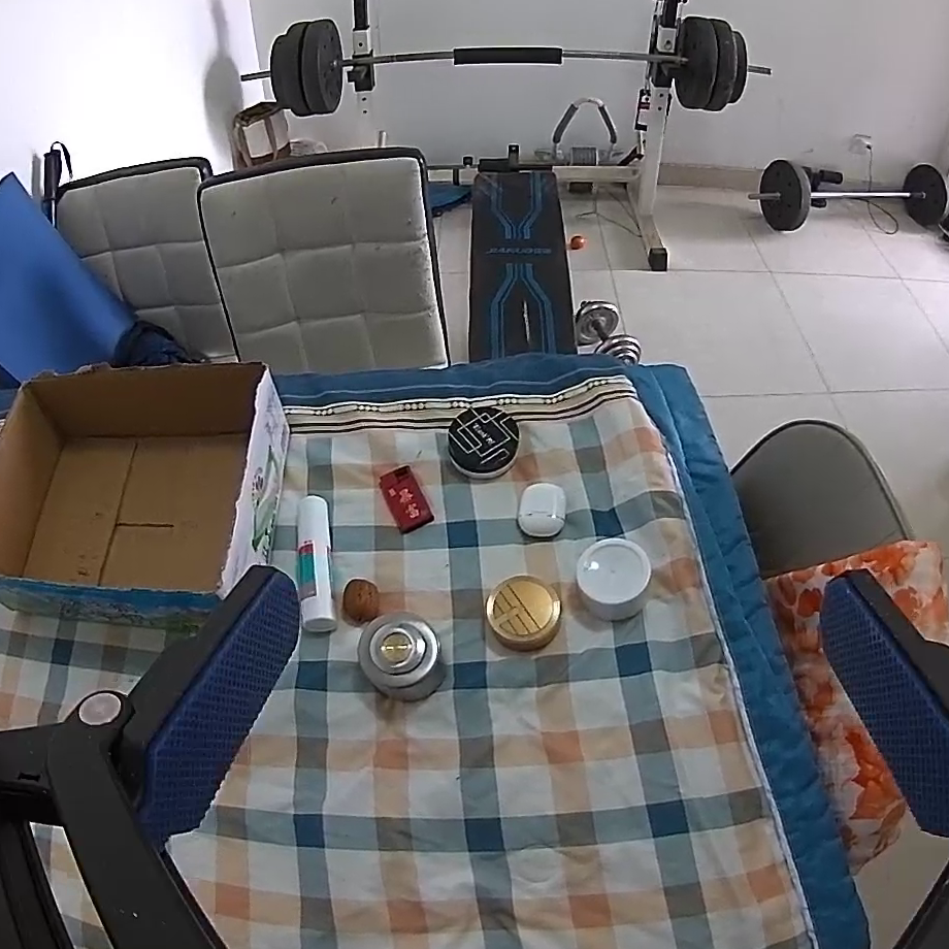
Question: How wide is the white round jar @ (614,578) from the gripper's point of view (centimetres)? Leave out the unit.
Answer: 6.6

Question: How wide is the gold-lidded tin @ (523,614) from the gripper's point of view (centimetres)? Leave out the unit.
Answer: 6.7

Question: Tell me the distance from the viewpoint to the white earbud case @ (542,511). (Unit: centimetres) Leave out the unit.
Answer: 60.4

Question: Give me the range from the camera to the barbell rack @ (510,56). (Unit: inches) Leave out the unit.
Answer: 68.9

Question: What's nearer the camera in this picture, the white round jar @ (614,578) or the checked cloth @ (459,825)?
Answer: checked cloth

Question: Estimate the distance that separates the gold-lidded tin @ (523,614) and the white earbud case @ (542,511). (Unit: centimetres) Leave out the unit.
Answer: 11.3

